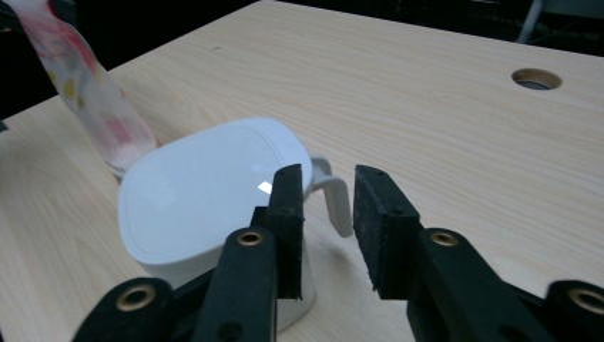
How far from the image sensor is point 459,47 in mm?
428

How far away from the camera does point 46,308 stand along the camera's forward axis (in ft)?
0.76

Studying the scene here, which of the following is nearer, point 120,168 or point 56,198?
point 120,168

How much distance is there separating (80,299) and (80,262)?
0.04 meters

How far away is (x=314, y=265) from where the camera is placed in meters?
0.23

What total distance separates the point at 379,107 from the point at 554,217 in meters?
0.19

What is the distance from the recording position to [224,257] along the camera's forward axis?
2.49 inches

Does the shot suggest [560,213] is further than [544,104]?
No

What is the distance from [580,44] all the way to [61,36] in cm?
204.2

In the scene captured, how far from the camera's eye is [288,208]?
0.08 metres

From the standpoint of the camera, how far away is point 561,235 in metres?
0.22

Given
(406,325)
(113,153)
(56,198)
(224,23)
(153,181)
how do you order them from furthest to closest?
(224,23) > (56,198) > (113,153) > (406,325) > (153,181)

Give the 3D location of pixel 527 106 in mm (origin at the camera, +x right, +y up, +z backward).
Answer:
(239, 68, -325)

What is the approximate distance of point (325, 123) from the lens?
13.53 inches

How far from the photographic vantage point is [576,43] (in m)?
1.49

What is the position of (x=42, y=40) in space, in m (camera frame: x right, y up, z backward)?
(-0.145, 0.073, -0.172)

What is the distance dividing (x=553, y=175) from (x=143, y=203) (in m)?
0.31

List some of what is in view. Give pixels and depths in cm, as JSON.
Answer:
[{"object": "handle", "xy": [335, 195], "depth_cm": 18.3}]
